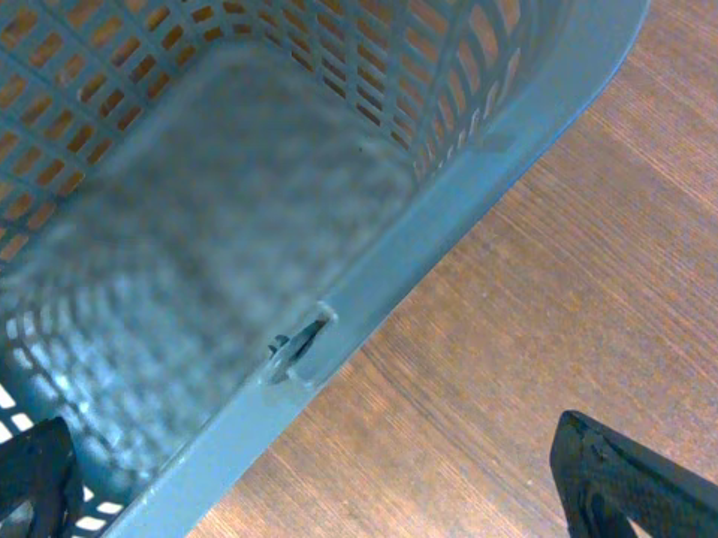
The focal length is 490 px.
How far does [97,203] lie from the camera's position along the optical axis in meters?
0.40

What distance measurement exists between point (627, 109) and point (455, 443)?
305mm

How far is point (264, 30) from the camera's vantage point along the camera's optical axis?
15.48 inches

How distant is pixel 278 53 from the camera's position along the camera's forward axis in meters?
0.41

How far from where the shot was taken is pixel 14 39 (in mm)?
262

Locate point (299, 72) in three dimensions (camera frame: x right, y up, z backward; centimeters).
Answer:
(-5.0, 16.5, -40.5)

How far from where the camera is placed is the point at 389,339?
0.40 meters

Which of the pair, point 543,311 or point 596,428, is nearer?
point 596,428

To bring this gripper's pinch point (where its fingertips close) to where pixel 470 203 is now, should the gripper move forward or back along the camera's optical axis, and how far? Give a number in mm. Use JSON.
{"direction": "forward", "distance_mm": 47}

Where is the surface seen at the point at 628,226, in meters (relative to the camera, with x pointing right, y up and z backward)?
(0.213, 0.034, -0.403)

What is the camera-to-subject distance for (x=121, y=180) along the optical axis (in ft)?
1.31

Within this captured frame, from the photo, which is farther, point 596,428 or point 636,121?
point 636,121

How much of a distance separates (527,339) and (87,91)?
1.256 ft

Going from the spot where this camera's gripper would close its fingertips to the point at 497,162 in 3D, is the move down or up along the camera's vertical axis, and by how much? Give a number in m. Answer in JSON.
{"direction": "up", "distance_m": 0.065}

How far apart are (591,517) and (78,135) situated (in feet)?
1.31

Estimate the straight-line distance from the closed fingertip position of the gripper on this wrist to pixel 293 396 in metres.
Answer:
0.04

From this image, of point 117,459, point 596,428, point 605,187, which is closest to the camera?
point 596,428

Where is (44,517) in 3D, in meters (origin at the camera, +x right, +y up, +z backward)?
(-0.057, -0.045, -0.082)

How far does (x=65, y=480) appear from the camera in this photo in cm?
8.9

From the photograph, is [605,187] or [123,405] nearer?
[123,405]

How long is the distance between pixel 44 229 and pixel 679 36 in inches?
21.92

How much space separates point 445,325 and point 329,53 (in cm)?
22.7

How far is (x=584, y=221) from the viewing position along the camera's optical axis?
405mm

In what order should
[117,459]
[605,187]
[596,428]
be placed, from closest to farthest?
[596,428]
[117,459]
[605,187]

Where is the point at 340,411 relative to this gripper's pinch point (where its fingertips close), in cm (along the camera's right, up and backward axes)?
(-0.7, -8.3, -30.3)

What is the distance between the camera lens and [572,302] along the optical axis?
0.40m

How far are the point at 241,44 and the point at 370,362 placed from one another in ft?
0.96
